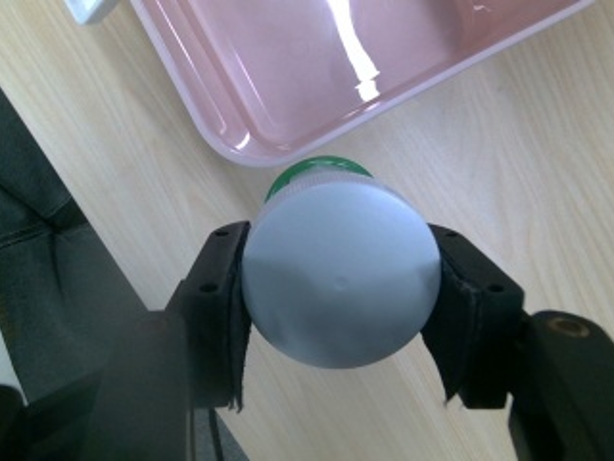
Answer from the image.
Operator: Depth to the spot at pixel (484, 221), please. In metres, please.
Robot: 0.286 metres
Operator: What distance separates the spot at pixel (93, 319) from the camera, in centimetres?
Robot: 36.1 centimetres
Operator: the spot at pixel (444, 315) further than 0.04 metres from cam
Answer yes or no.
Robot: yes
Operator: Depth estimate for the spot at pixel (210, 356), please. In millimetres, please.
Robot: 75 millimetres
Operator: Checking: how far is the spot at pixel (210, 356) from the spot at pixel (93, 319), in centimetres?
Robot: 33.8 centimetres
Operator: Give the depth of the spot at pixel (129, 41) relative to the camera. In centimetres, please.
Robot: 26.0 centimetres
